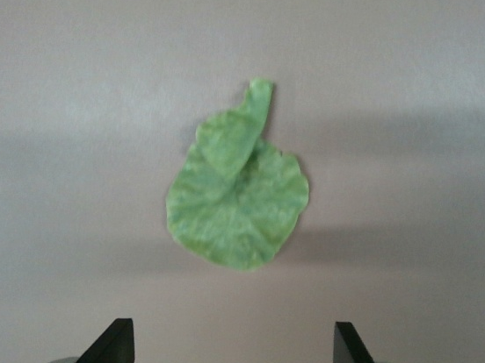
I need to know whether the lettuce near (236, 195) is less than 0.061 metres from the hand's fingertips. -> no
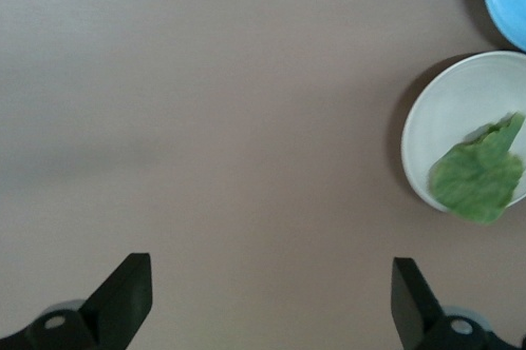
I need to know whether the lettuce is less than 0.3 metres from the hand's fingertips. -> no
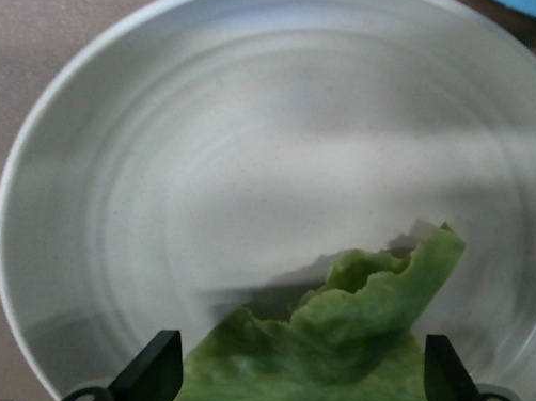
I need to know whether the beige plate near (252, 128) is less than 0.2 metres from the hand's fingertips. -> yes
